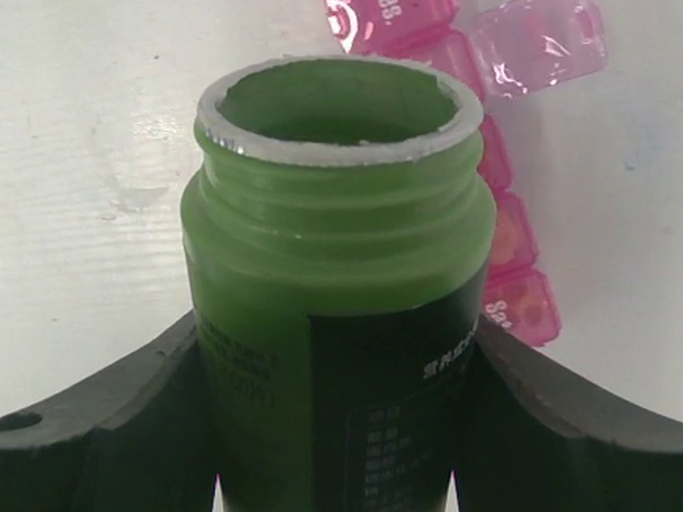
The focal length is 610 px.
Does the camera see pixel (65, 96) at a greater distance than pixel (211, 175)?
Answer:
Yes.
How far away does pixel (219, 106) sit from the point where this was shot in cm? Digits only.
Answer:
8.9
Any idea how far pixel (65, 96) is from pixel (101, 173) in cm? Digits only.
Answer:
3.1
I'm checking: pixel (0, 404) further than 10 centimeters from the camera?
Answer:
Yes.
